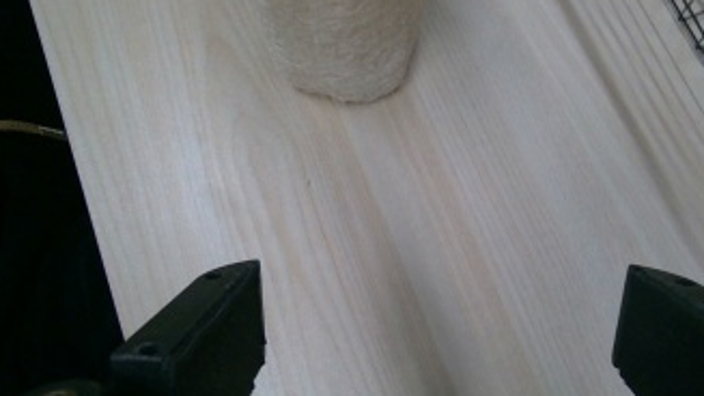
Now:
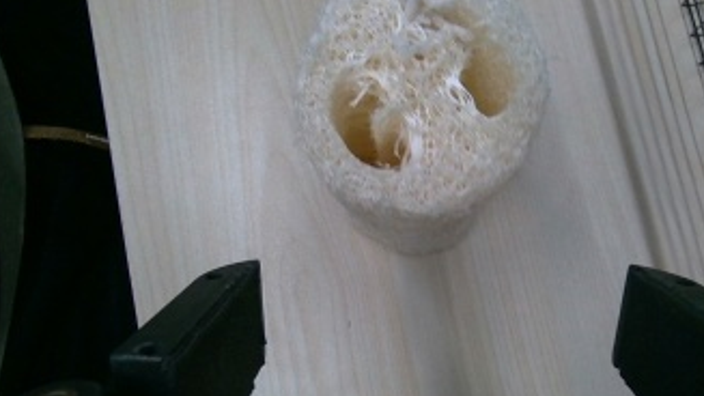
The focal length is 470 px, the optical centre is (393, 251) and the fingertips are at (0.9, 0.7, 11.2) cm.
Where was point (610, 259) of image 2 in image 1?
[570, 100]
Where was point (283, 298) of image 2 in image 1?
[239, 170]
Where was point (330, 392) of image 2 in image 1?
[300, 253]
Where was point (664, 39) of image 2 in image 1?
out of view
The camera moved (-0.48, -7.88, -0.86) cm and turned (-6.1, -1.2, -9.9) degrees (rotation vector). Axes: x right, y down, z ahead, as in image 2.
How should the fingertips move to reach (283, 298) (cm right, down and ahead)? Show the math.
Same point in image 1: (239, 170)
Lens distortion: small
Without the rotation = (239, 170) rotated by (6.1, 1.2, 9.9) degrees = (267, 93)
Parallax in y = 93 - 298 = -205 px
Pixels from centre = 93 - 251 = -158 px
Depth = (focal length * move down - pixels from centre * move ahead) / parallax = (470 * (-7.88) - (-158) * (-0.86)) / (-205) = (-3703.6 - 135.88) / (-205) = -3839.48 / (-205) = 18.7 cm
Right of the camera = (x - centre x) * depth / focal length = (283 - 393) * 18.7 / 470 = -4.4 cm
Down from the camera = (y - centre y) * depth / focal length = (298 - 251) * 18.7 / 470 = 1.9 cm
From the fingertips = (right, down, depth) - fingertips = (-4.4, 1.9, 18.7) - (0.9, 0.7, 11.2) = (-5.3, 1.2, 7.5) cm
Between the fingers? no
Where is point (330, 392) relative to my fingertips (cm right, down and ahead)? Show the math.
Same point in image 1: (300, 253)
Lens distortion: small
Without the rotation = (300, 253) rotated by (6.1, 1.2, 9.9) degrees = (315, 188)
Parallax in y = 188 - 392 = -204 px
Pixels from centre = 188 - 251 = -63 px
Depth = (focal length * move down - pixels from centre * move ahead) / parallax = (470 * (-7.88) - (-63) * (-0.86)) / (-204) = (-3703.6 - 54.18) / (-204) = -3757.78 / (-204) = 18.4 cm
Right of the camera = (x - centre x) * depth / focal length = (330 - 393) * 18.4 / 470 = -2.5 cm
Down from the camera = (y - centre y) * depth / focal length = (392 - 251) * 18.4 / 470 = 5.5 cm
From the fingertips = (right, down, depth) - fingertips = (-2.5, 5.5, 18.4) - (0.9, 0.7, 11.2) = (-3.4, 4.8, 7.2) cm
Between the fingers? no
